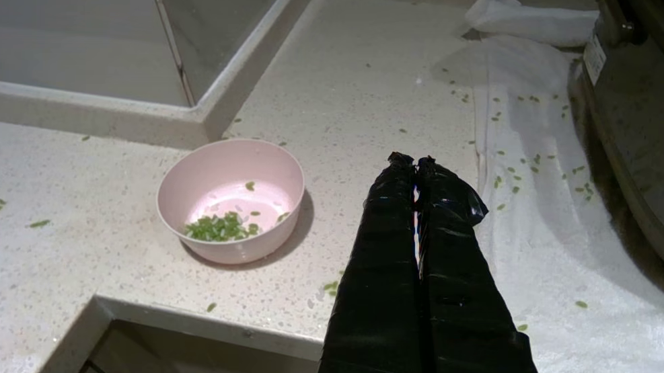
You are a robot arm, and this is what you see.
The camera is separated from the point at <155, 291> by 35.4 centimetres.
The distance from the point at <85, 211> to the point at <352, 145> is 25.9 centimetres.
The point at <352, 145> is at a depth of 46.9 centimetres.
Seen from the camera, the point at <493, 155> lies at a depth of 44.4 centimetres.
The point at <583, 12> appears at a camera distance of 59.4 centimetres.
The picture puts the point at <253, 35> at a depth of 55.4 centimetres.
